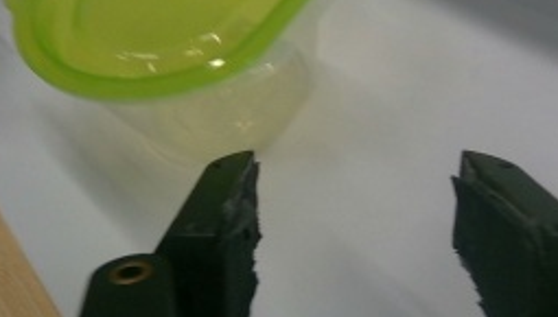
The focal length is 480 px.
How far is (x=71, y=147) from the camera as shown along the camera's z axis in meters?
0.216

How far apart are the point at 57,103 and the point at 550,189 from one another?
21.4 cm

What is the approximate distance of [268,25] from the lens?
0.134m

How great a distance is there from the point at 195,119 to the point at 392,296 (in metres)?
0.111

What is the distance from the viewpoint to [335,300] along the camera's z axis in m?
0.153

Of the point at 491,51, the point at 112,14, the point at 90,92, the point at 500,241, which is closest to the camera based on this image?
the point at 500,241

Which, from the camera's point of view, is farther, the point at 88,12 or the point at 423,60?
the point at 423,60

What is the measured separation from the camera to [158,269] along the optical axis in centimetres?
7.1

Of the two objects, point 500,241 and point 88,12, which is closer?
point 500,241

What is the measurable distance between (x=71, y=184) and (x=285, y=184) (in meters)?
0.092

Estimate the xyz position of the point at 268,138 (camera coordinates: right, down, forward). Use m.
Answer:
(-0.004, -0.008, 0.193)

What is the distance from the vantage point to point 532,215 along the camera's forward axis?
0.072 metres

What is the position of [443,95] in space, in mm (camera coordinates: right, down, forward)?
(65, -25, 184)

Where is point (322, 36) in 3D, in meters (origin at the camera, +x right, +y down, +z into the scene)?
(0.020, -0.056, 0.216)

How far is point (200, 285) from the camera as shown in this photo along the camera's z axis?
72 millimetres

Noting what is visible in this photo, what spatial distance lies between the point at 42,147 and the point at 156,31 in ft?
0.326

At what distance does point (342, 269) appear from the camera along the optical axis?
15.8 cm

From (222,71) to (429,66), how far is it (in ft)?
0.331

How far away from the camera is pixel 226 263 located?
0.236 feet

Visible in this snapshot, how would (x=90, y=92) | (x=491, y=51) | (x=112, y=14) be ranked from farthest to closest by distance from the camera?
(x=491, y=51) > (x=112, y=14) > (x=90, y=92)

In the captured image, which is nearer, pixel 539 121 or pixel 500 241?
pixel 500 241

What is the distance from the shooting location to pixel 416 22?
20.7cm

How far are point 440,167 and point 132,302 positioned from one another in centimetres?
13.1
